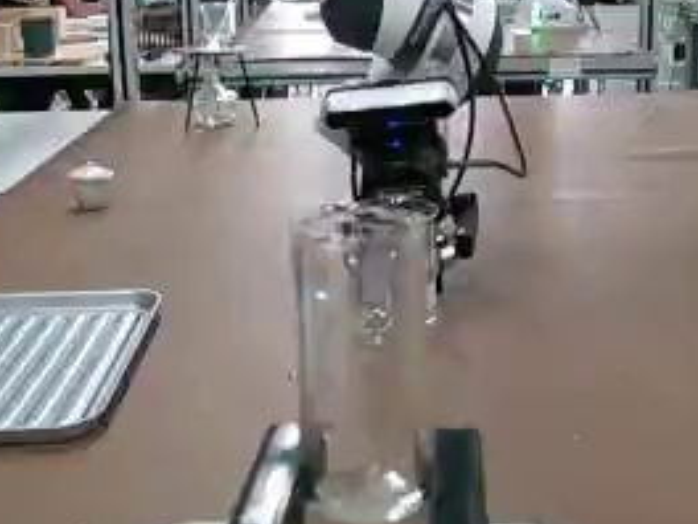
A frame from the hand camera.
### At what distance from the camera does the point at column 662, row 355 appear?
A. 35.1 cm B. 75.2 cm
B

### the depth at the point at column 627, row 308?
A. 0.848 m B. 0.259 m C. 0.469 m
A

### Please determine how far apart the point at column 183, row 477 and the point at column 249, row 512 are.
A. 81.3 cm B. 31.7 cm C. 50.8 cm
C

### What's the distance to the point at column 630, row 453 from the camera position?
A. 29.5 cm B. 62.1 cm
B

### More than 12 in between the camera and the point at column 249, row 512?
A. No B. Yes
A

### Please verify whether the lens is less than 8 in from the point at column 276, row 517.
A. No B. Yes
B

